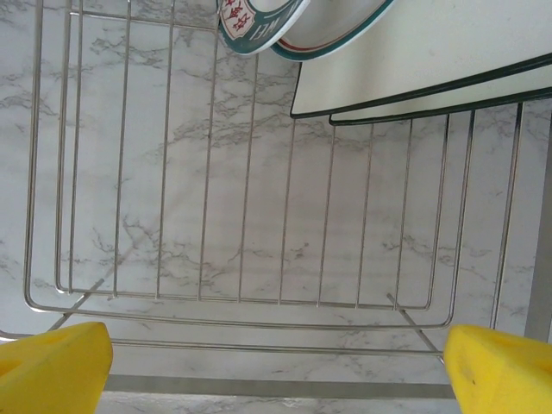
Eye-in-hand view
Is the dish rack at pixel column 373, row 314 closer to the right or left edge of the photo?
[A] left
[B] right
[B]
If this photo were printed on thin paper and viewed from the back against a light, which side would the dish rack at pixel column 373, row 314 be on, right or left?
[A] right
[B] left
[B]
